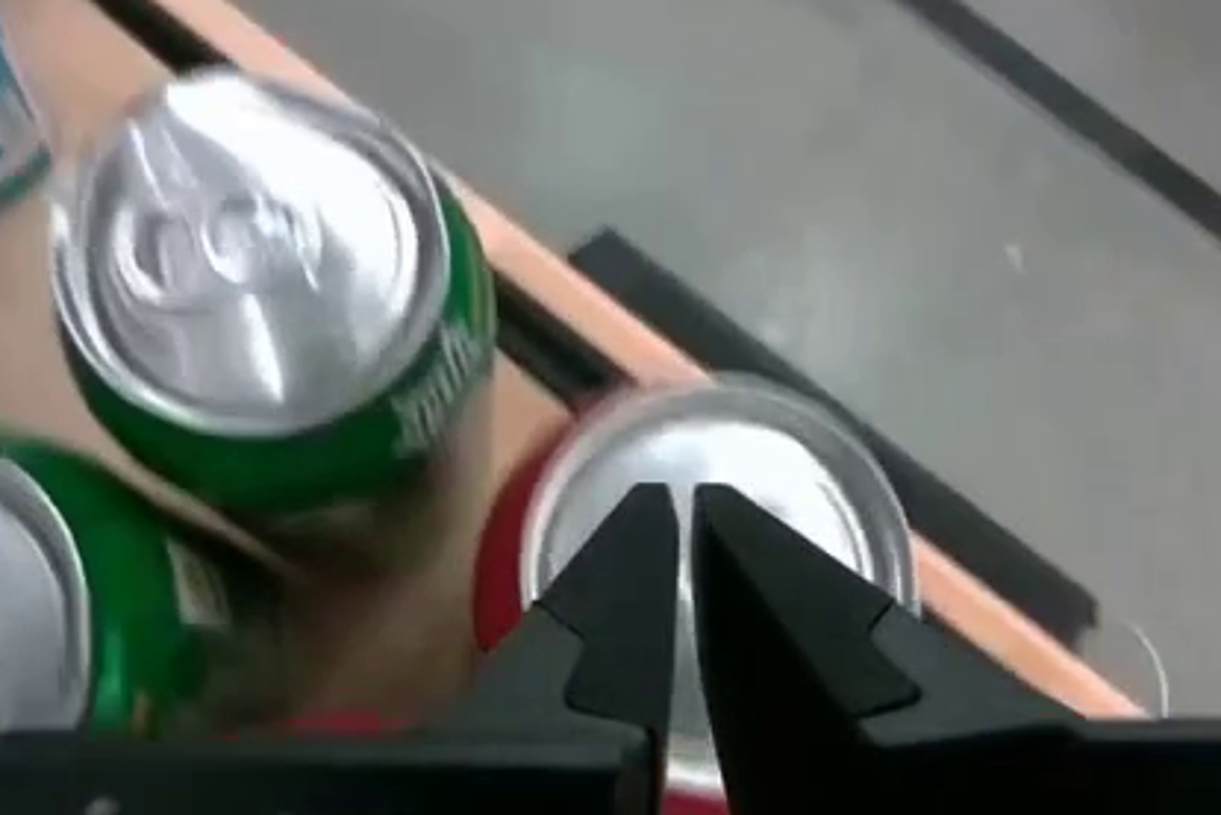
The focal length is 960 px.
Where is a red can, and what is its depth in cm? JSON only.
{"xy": [728, 433], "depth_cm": 12.1}
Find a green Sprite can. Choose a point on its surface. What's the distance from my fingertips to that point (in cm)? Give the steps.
Where the fingertips would meet: pixel (701, 530), depth ≈ 10.9 cm
Green Sprite can: pixel (272, 275), depth ≈ 12.8 cm
Forward = object depth − fingertip depth = 12.8 − 10.9 = 1.9 cm
Right of the fingertips ≈ -5.5 cm
Down from the fingertips ≈ -3.1 cm
Distance = √(forward² + right² + down²) = √(1.9² + (-5.5)² + (-3.1)²) = 6.6 cm
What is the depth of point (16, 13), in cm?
26.8
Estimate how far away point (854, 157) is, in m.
1.317
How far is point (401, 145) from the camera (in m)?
0.138
